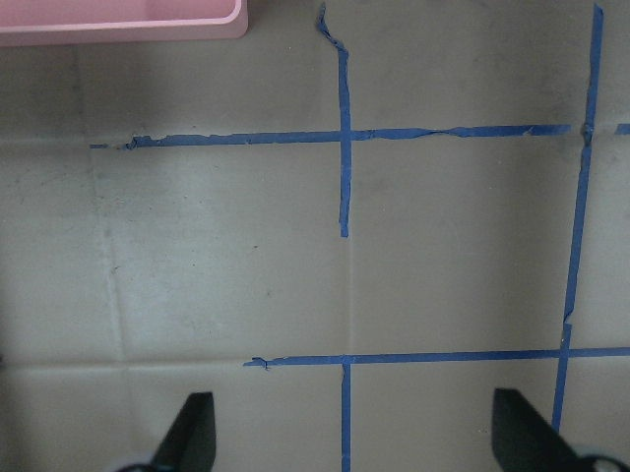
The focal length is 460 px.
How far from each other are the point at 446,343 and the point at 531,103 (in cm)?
26.1

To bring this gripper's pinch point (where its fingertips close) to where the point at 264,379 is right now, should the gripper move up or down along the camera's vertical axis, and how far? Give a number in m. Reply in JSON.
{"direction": "down", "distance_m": 0.101}

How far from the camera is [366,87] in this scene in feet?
1.438

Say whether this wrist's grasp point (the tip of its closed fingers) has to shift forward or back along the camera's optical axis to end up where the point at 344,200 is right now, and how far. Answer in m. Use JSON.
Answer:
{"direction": "forward", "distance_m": 0.303}

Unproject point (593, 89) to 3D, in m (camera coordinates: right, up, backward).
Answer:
(0.267, 0.141, -0.440)

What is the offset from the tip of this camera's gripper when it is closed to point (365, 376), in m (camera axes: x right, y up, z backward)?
(0.042, -0.098, -0.348)

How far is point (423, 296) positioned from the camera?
48.7cm

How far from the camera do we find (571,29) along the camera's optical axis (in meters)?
0.428

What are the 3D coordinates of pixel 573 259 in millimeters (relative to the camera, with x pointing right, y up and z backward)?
(268, -24, -479)

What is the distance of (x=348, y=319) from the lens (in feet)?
1.616

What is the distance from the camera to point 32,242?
1.546ft

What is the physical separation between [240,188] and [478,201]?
0.791 feet

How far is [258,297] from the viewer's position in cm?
48.6

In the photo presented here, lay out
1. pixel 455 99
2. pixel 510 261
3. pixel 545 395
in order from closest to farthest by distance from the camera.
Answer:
pixel 455 99
pixel 510 261
pixel 545 395

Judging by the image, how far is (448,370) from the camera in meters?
0.507

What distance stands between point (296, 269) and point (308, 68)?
20.0 centimetres

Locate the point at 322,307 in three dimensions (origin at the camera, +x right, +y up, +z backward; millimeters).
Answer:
(6, -76, -489)

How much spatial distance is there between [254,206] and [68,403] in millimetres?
312

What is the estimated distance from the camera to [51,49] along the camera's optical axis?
429 millimetres

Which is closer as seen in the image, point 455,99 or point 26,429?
point 455,99

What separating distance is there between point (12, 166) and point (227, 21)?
0.283m

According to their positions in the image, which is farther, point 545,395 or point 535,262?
point 545,395

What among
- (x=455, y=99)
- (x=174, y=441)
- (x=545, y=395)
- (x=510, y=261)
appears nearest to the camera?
(x=174, y=441)

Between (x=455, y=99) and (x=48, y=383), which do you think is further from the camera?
(x=48, y=383)

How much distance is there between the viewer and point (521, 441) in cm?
12.4

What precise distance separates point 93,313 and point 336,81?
0.350 m

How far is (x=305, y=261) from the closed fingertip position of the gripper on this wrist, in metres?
0.320
